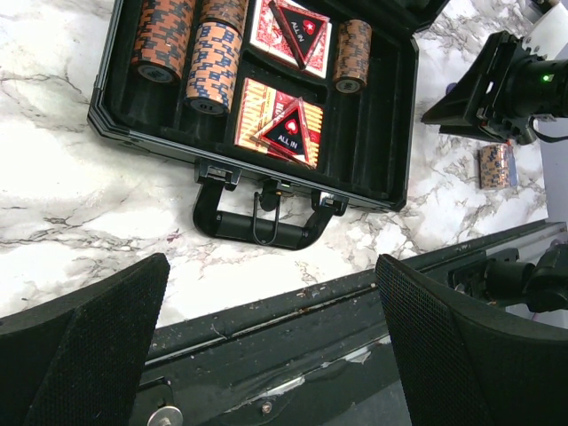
Going straight from the surface at 394,310 to the surface at 258,43 covers 29.4 centimeters.
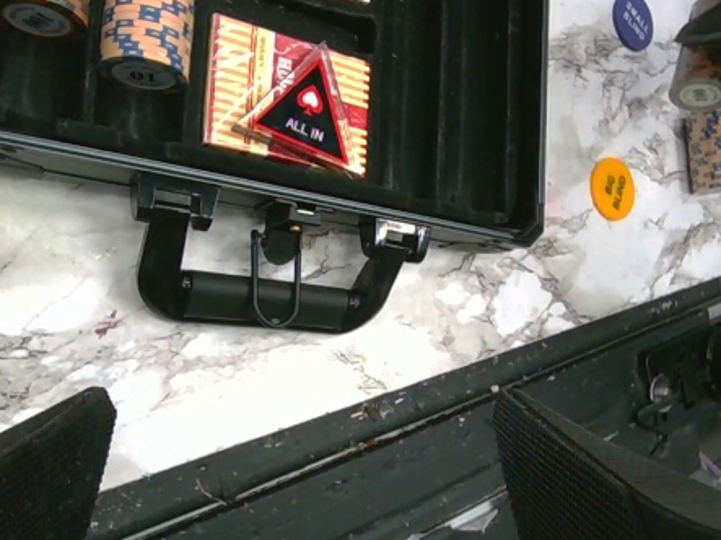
Going straight from the surface at 594,465 to the surface at 450,404 covers 31.9 centimeters.
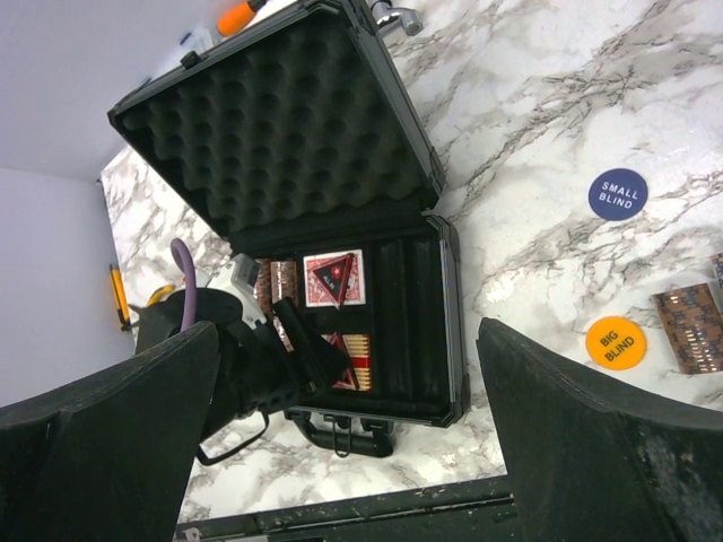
Going straight from the surface at 86,326 to the surface at 401,385 covers 65.7 centimeters.
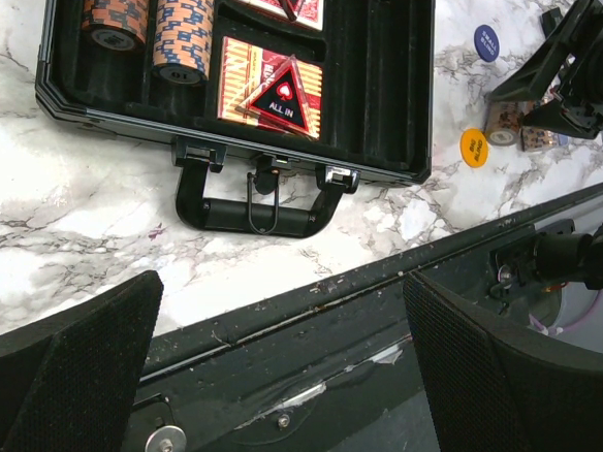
Going straight from the surface at 345,68 to the surface at 18,356 covers 36.9 centimeters.
